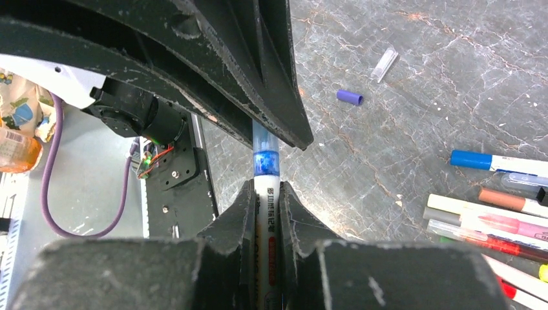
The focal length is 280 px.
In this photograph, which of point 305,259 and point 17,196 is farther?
point 17,196

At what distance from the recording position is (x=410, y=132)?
0.295 m

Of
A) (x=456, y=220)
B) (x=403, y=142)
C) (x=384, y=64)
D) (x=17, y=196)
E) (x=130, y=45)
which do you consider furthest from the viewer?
(x=17, y=196)

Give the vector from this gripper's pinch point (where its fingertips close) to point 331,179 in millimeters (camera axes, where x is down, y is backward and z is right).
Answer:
(10, -167, 68)

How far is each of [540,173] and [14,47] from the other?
33.4 centimetres

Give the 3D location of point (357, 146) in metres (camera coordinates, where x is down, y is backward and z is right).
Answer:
(-0.010, -0.315, 0.096)

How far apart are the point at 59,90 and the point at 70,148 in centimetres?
35.6

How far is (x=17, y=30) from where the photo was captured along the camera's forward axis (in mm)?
72

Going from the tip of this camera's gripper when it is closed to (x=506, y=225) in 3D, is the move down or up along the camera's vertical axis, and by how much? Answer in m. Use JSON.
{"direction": "down", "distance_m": 0.038}

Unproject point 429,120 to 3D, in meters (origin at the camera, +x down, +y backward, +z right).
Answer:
(-0.037, -0.291, 0.164)

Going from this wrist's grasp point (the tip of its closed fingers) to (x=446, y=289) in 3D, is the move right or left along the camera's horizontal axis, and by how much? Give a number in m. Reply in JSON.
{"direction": "right", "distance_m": 0.021}

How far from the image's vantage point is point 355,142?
12.51 inches

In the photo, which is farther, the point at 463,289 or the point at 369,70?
the point at 369,70

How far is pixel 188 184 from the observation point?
40.8cm

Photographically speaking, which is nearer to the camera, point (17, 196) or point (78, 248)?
point (78, 248)

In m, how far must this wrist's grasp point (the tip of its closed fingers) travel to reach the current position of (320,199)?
0.177

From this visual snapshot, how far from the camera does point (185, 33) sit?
83 mm

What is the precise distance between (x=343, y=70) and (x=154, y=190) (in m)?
0.326

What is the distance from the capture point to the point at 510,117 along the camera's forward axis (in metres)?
0.259

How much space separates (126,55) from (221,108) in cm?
4.1

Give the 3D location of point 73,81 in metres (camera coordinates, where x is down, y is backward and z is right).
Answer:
(-0.079, -0.293, -0.211)

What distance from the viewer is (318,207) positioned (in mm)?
312

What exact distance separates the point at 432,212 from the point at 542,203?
3.03 inches

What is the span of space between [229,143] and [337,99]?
16.1 centimetres

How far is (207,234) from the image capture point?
81 mm

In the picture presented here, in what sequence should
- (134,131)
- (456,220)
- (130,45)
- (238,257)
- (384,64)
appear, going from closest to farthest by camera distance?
1. (238,257)
2. (130,45)
3. (456,220)
4. (384,64)
5. (134,131)

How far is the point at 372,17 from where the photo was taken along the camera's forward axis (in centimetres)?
36.4
